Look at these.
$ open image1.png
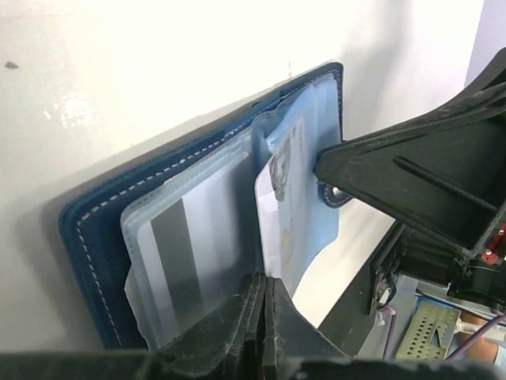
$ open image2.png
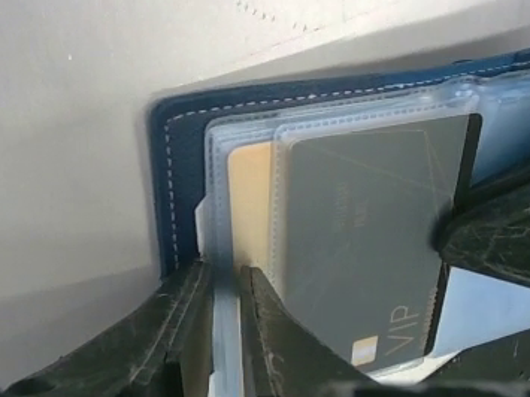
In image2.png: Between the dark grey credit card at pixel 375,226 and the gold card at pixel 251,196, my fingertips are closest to the gold card.
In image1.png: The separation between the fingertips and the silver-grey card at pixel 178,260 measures 4.1 cm.
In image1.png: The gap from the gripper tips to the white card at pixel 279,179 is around 3.8 cm.
